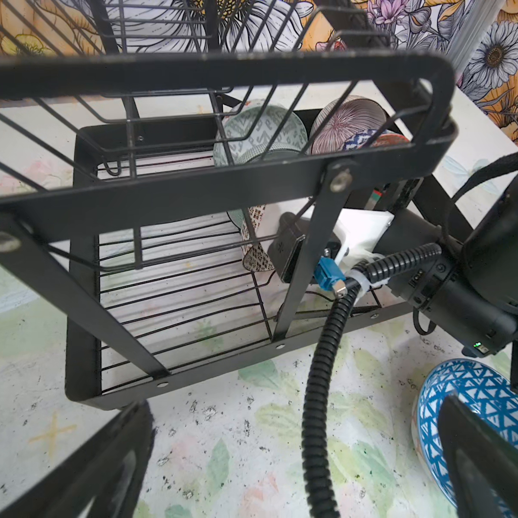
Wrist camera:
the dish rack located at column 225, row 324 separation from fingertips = 23.0 centimeters
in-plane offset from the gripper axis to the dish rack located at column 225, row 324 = 7.3 centimeters to the left, 11.8 centimeters down
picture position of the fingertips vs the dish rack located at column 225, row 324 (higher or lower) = lower
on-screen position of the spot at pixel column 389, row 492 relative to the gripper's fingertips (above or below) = below
